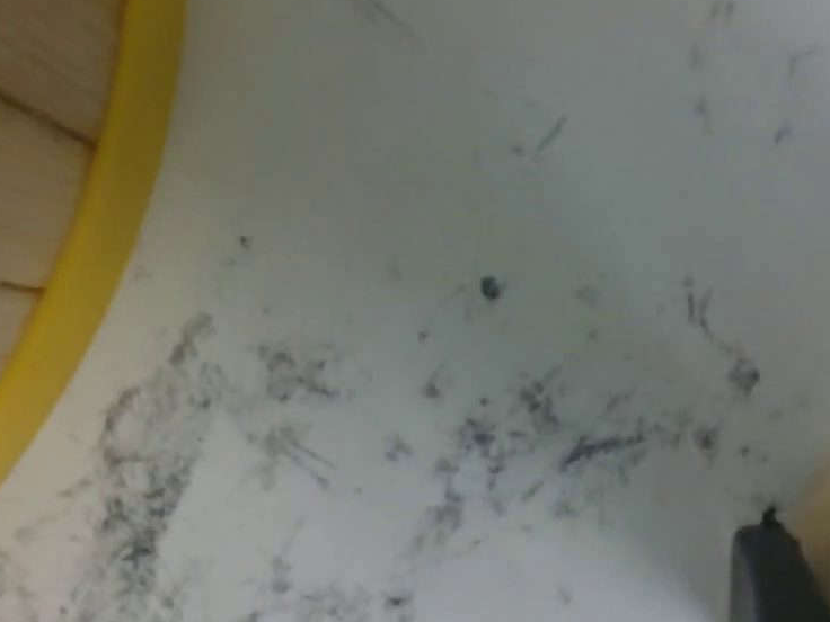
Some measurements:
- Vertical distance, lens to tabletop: 13.8 centimeters
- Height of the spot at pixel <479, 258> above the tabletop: 0.0 centimeters
